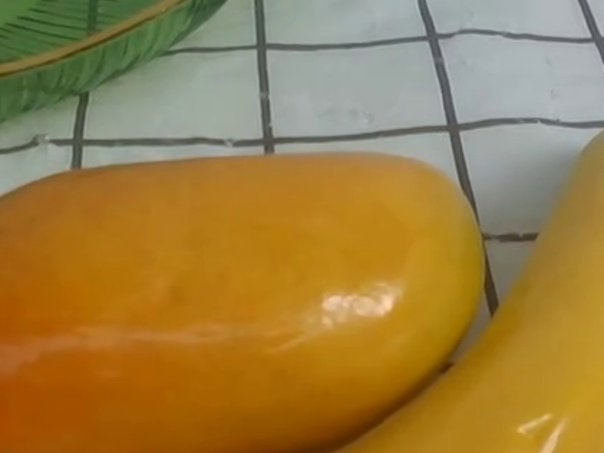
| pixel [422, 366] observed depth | 24.1 cm |
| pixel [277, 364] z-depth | 22.8 cm |
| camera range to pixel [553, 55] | 36.6 cm |
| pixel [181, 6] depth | 33.9 cm |
